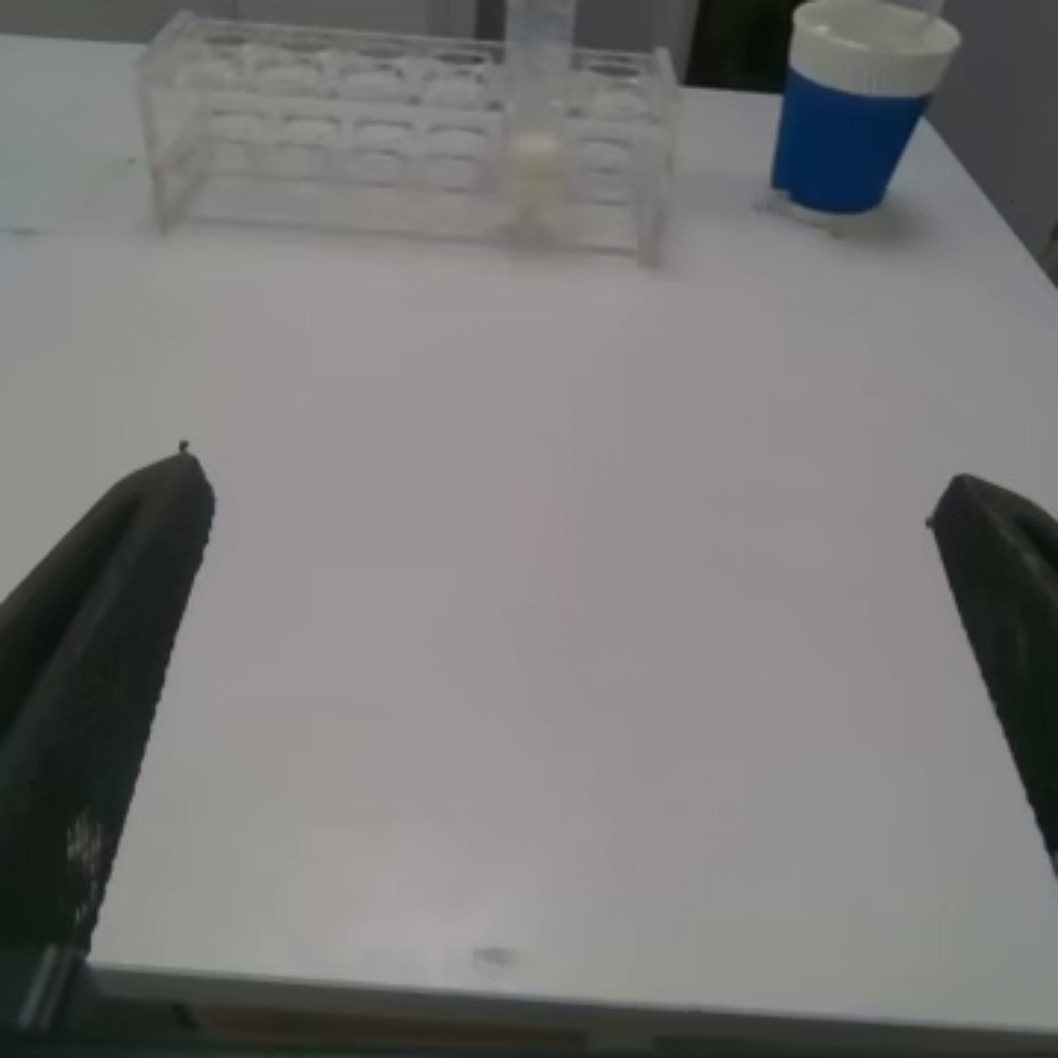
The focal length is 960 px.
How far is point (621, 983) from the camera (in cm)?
21.6
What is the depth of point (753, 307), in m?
0.428
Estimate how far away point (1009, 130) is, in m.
1.428
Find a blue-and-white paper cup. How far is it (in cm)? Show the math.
Position in the image: (874, 48)
Edge pixels: (783, 101), (919, 120)
Apparent size = √((919 - 783)² + (120 - 101)²) = 137 px
Physical size ≈ 6.5 cm
Distance from the camera = focal length · physical size / apparent size = 960 · 6.5 / 137 = 45.5 cm
